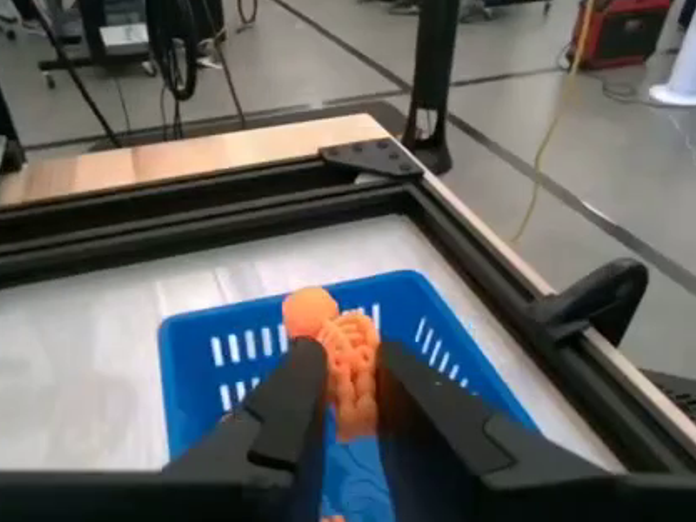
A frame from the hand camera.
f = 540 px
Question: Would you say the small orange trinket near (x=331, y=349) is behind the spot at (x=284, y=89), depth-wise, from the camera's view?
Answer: No

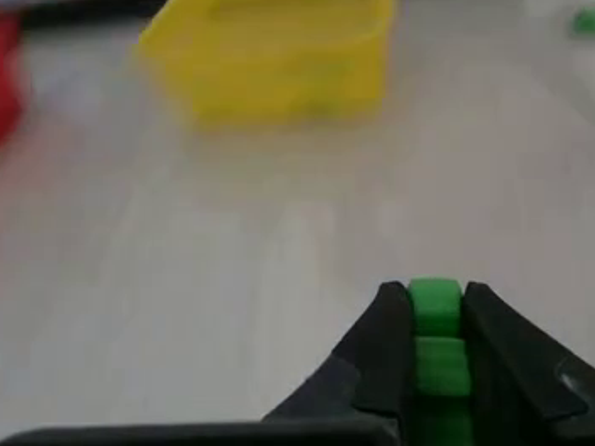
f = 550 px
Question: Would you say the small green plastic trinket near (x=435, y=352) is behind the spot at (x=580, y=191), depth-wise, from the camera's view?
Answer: No

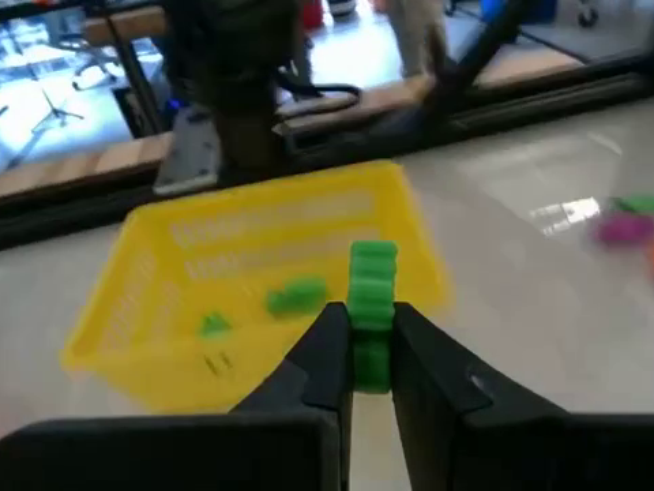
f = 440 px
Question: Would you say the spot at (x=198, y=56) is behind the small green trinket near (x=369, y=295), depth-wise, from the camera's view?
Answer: Yes

